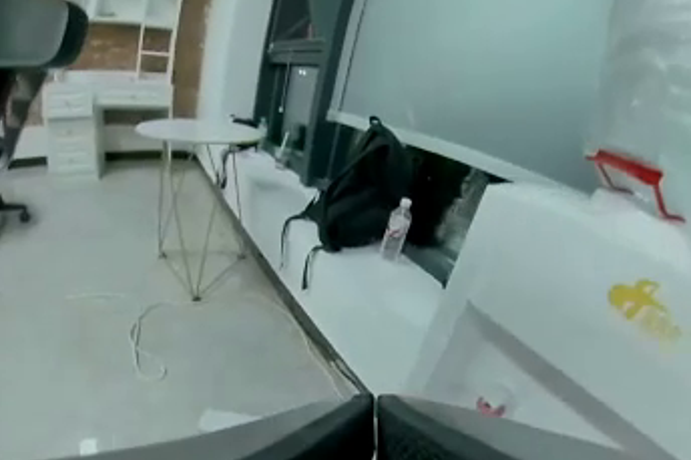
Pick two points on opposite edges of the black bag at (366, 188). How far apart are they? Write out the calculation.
Actual span ~ 57.2 cm
Edges: (305, 263), (402, 145)
Span in the image = sqrt((402 - 305)**2 + (263 - 145)**2) = 153 px
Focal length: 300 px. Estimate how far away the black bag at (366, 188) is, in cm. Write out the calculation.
Distance from the camera = focal length * actual span / span in the image = 300 * 57.2 / 153 = 112.2 cm
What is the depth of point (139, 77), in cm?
229.1
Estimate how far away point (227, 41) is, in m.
1.97
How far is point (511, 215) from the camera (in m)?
0.24
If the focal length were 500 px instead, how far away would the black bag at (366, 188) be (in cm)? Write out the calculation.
Distance from the camera = focal length * actual span / span in the image = 500 * 57.2 / 153 = 186.9 cm
